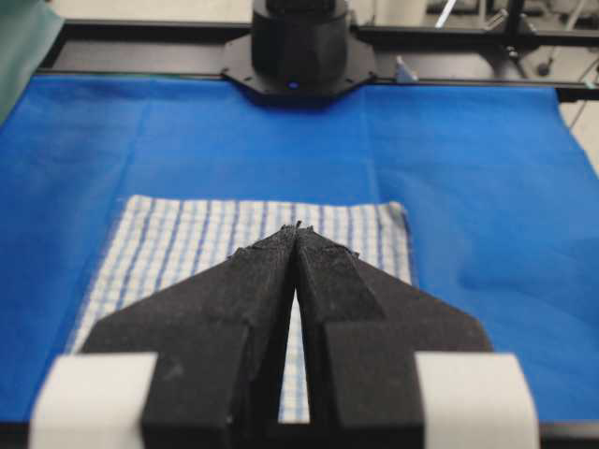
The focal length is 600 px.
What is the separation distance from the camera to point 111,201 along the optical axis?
1.879 feet

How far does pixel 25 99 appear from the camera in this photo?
690 mm

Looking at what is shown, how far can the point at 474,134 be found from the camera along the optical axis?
67.6 cm

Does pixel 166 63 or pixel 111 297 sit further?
pixel 166 63

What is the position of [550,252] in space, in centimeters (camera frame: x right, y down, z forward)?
(23.5, 2.8, 53.3)

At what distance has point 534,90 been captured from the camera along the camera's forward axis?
0.728 meters

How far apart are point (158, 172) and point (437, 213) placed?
11.19 inches

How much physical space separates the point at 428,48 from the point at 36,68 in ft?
1.699

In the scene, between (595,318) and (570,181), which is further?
(570,181)

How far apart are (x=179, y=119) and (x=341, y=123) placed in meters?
0.185

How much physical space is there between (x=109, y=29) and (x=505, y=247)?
1.941ft

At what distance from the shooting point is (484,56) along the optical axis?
0.812 meters

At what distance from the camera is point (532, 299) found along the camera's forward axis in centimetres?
10.4

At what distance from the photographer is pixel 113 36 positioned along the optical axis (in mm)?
816

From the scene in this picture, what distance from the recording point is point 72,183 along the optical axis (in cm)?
59.2

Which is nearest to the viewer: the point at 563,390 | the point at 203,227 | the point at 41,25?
the point at 563,390

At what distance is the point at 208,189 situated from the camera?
0.594 m

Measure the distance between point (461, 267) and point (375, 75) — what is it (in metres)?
0.642

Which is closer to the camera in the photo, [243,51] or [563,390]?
[563,390]

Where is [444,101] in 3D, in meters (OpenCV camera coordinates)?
(0.187, -0.143, 0.715)

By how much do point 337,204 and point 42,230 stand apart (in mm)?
275

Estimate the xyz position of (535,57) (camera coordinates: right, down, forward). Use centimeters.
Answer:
(34.5, -22.8, 82.9)

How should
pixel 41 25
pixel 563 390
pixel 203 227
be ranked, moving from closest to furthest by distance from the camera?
1. pixel 563 390
2. pixel 203 227
3. pixel 41 25
